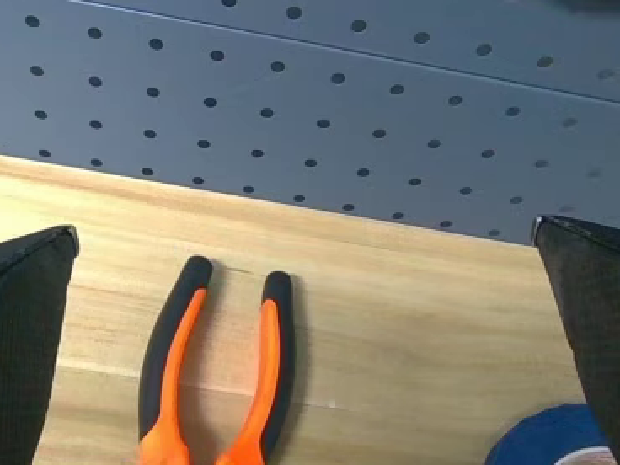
[request] Please determine how far apart the surface at x=171, y=233 and the surface at x=479, y=450 are. (Unit: inches) Answer in JSON.
[reply] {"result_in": 6.3}
[request] Please determine how far apart the surface at x=90, y=95 and the surface at x=12, y=332 are. (Unit: inches) Answer in JSON.
[reply] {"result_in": 8.7}
[request] Please determine how far apart the surface at x=457, y=140 and the surface at x=317, y=145 are. (Unit: inches) Answer in JSON.
[reply] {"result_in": 2.4}
[request] Would you say the surface at x=113, y=199 is behind the surface at x=12, y=332, depth-wise, from the camera's view? Answer in JSON.
[reply] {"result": true}
[request] How far does the camera sit from the surface at x=479, y=450? (Unit: inches) Answer in JSON.
[reply] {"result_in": 10.7}
[request] Let me know the depth of the surface at x=171, y=233. (Unit: inches) Answer in JSON.
[reply] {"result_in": 12.1}
